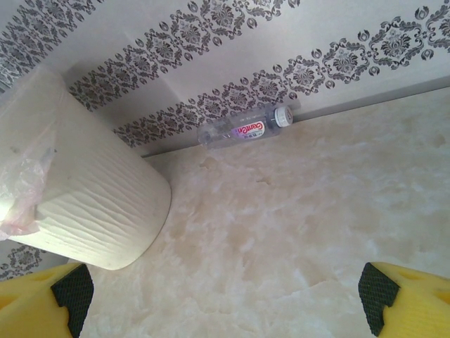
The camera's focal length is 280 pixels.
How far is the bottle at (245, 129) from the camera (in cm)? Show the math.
Real size: about 5.0 cm
Opposite edges: (242, 113), (248, 141)
Size in the image = sqrt((248 - 242)^2 + (141 - 113)^2) = 29 px
Depth = focal length * real size / size in the image = 280 * 5.0 / 29 = 48.3 cm
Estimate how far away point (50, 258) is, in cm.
68.9
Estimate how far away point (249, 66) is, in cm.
42.4
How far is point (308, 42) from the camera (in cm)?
36.7
